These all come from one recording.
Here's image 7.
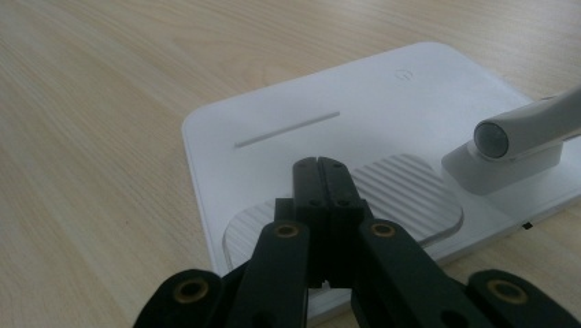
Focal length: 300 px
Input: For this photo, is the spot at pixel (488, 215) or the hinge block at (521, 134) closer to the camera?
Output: hinge block at (521, 134)
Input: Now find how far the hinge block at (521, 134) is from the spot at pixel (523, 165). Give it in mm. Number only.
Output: 50
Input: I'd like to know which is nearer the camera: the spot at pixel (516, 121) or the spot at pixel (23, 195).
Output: spot at pixel (516, 121)
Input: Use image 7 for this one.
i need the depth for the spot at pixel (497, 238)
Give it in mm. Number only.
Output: 125
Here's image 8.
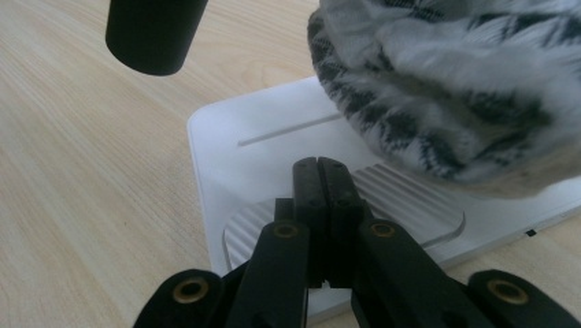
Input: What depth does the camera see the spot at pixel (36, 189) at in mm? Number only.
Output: 155
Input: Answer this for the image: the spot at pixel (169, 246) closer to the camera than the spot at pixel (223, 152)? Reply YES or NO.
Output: YES
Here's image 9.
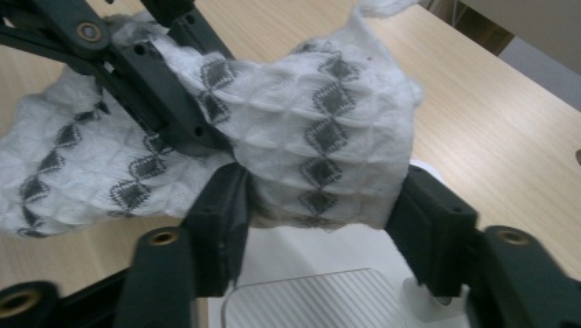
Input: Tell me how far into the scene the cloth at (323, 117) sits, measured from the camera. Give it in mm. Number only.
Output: 72
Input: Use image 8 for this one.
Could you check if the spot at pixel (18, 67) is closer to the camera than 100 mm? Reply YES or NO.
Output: NO
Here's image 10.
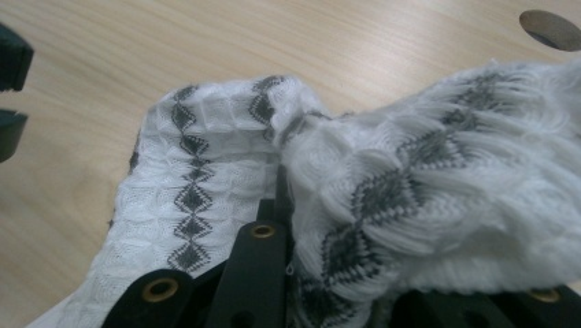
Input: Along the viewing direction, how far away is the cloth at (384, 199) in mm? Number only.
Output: 58
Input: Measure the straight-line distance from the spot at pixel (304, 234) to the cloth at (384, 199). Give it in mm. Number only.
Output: 21
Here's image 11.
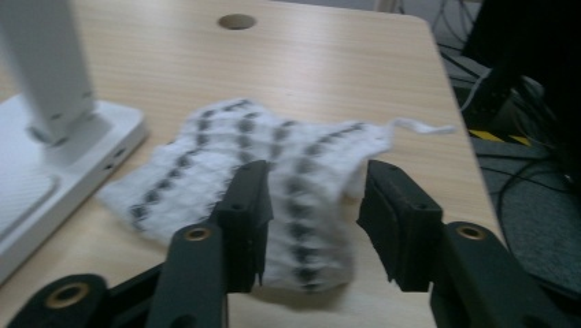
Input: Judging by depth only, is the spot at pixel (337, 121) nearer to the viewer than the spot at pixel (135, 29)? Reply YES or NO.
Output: YES
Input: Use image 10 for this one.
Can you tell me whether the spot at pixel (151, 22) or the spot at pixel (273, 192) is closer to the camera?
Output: spot at pixel (273, 192)
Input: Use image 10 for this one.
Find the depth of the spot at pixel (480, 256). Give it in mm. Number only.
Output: 54
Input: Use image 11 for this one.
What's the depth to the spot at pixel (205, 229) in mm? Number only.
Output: 70
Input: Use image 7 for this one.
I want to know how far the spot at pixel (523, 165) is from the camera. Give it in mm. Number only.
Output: 130
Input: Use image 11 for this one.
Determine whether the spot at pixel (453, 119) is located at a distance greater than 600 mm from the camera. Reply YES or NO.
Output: NO
